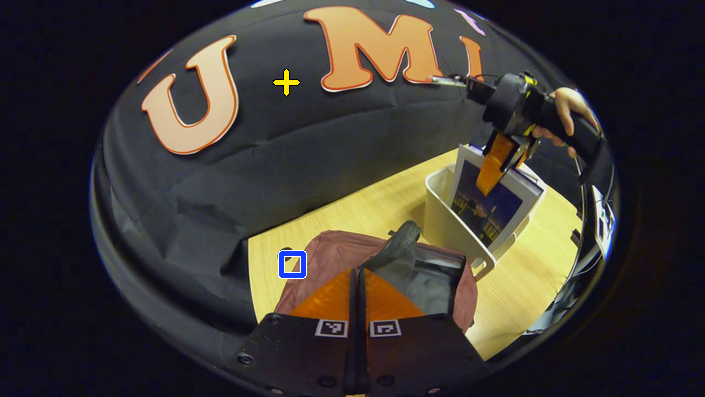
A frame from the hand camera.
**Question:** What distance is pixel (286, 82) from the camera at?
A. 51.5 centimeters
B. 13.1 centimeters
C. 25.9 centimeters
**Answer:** C.

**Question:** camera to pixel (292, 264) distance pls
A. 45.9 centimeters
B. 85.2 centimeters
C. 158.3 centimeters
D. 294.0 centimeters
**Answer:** A.

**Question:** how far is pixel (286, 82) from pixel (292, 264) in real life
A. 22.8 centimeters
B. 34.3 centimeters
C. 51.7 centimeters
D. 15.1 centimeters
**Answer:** C.

